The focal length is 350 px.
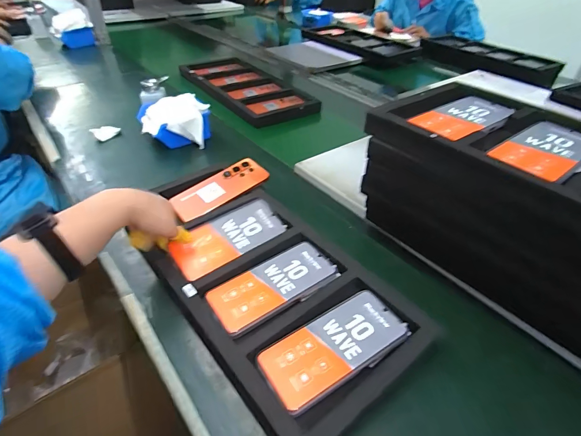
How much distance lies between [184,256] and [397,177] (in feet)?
1.047

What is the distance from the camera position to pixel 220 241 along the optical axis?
52.5 cm

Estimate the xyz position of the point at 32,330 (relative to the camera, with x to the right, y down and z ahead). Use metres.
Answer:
(-0.246, 0.107, 0.334)

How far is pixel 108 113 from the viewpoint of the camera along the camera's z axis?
90.8 cm

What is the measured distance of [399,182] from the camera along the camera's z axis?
47.2 centimetres

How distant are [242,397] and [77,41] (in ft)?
4.881

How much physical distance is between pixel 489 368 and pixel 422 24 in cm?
181.0

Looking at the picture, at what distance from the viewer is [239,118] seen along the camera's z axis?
908 mm

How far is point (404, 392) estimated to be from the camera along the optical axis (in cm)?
38.8

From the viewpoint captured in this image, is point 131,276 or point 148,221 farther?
point 131,276

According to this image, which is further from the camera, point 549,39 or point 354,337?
point 549,39

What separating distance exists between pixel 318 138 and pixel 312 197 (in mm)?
371

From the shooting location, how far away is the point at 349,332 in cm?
41.8

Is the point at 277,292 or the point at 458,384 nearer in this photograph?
the point at 458,384

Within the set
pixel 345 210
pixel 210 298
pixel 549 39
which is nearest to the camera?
pixel 210 298

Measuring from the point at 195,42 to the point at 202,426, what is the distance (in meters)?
1.794

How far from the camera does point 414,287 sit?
475 mm

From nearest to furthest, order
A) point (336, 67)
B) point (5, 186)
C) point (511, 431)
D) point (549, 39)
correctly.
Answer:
1. point (511, 431)
2. point (5, 186)
3. point (336, 67)
4. point (549, 39)

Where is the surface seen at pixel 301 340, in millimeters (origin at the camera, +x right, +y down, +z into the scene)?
(13, 144, 411)

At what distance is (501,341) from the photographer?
420 mm

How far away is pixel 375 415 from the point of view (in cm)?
37.2

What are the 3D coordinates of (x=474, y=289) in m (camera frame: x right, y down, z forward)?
(0.239, 0.093, 0.457)

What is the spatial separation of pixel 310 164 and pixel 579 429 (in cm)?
54.4
